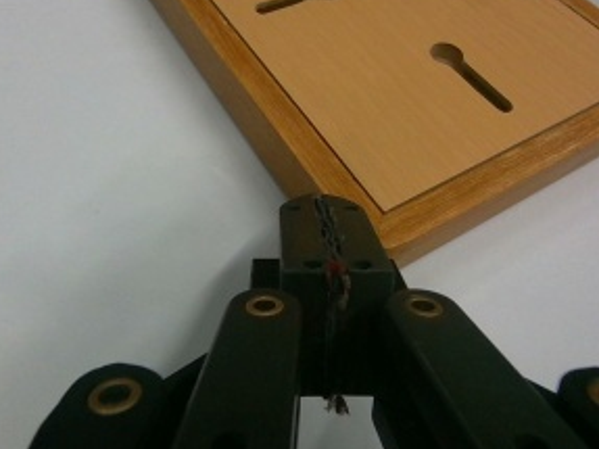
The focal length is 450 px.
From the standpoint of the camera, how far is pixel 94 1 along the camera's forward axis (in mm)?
167

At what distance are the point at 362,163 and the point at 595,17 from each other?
109 mm

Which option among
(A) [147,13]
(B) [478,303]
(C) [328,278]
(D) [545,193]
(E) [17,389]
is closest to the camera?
(C) [328,278]

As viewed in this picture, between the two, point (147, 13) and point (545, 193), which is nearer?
point (545, 193)

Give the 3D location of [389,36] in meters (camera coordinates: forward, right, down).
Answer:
(0.131, 0.026, -0.054)

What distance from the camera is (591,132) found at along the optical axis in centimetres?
12.7

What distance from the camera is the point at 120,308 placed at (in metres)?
0.109

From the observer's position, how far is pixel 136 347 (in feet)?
0.344

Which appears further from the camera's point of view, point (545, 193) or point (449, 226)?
point (545, 193)

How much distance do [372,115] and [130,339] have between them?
7.9cm

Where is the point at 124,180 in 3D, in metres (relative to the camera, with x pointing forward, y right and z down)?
(0.128, -0.051, -0.013)

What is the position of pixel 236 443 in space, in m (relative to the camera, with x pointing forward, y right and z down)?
(0.046, -0.006, 0.022)

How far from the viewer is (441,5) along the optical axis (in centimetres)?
14.5

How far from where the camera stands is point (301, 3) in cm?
13.8

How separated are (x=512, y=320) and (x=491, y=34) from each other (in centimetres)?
8.5

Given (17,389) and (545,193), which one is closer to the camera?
(17,389)

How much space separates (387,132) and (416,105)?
13 millimetres

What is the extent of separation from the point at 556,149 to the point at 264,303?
9.9 centimetres

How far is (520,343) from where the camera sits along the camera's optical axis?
0.115 metres

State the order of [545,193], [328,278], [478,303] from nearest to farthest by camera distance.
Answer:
[328,278], [478,303], [545,193]

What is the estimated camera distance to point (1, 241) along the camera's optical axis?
115mm

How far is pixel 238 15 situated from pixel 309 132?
0.052 meters

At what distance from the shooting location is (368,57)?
12.4 centimetres
